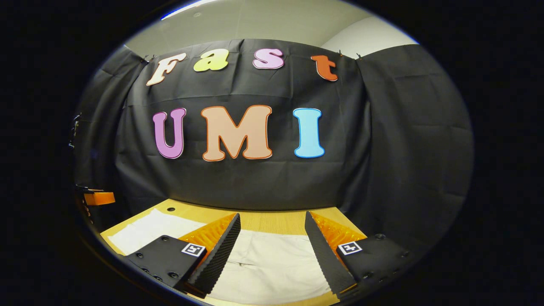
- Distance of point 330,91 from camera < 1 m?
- Yep.
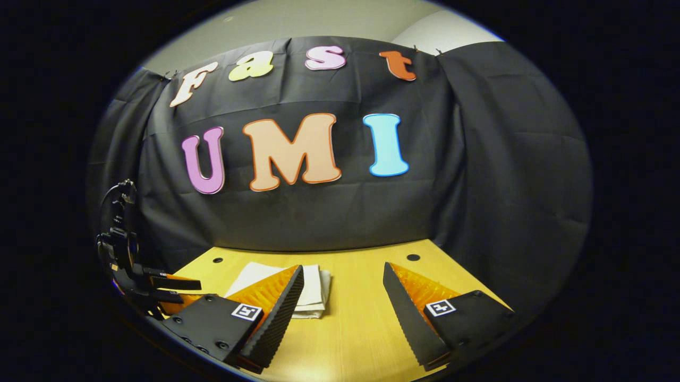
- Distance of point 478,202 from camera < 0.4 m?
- Nope.
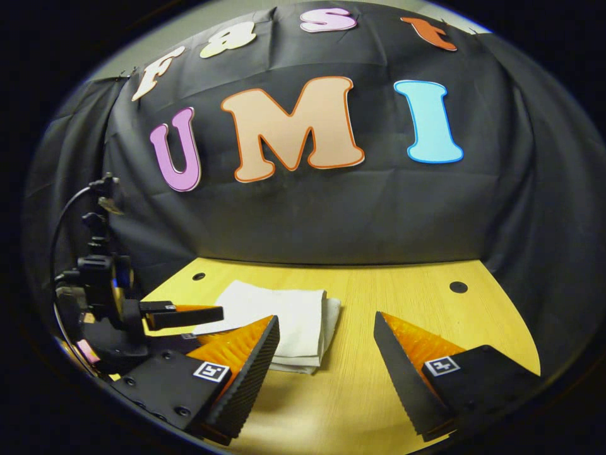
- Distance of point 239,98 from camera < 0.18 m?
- Nope.
